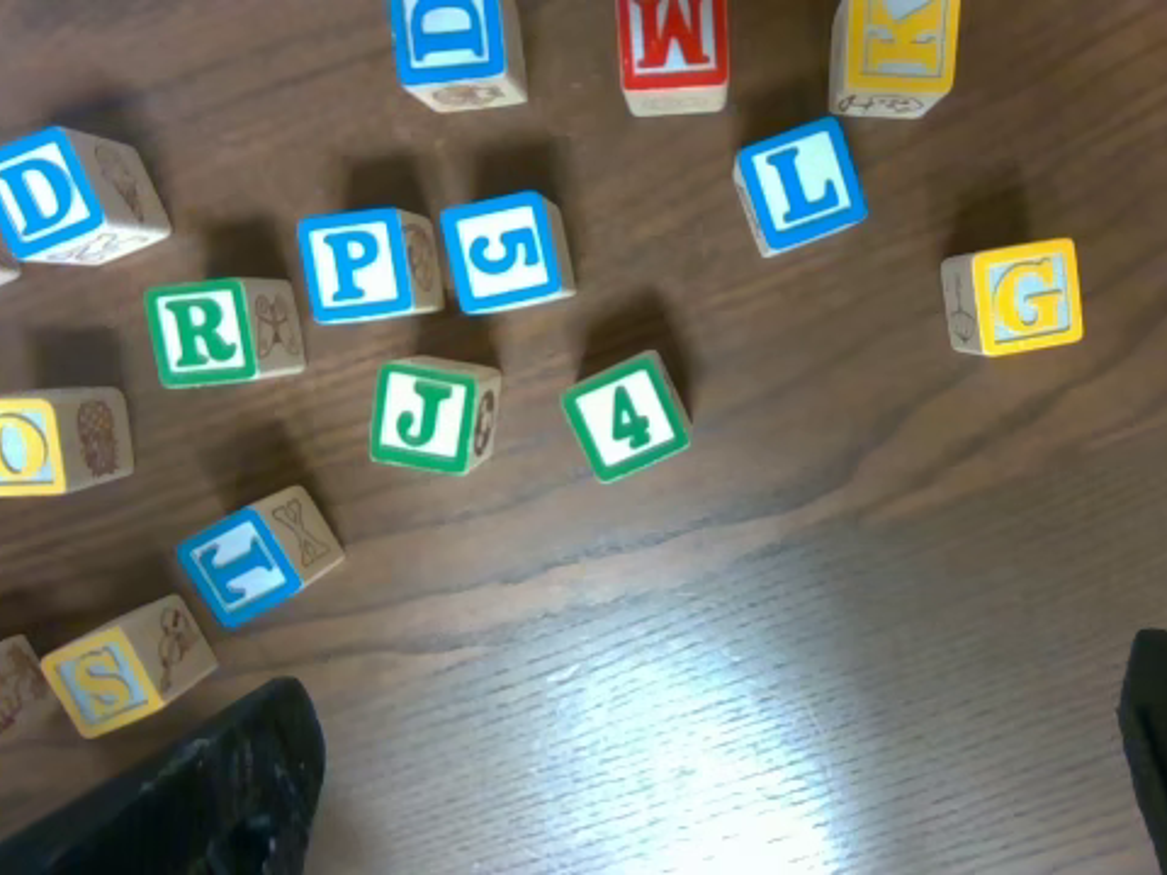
Is the green-faced cube located at (623, 409) the wrong answer to 'which is more to the right in this image, the green-faced cube located at (623, 409) or the wooden block located at (47, 438)?'
Answer: no
If I put my fingers on the right side of the wooden block located at (47, 438), from the camera's view, are they between the wooden block located at (47, 438) and the green-faced cube located at (623, 409)?
Answer: yes
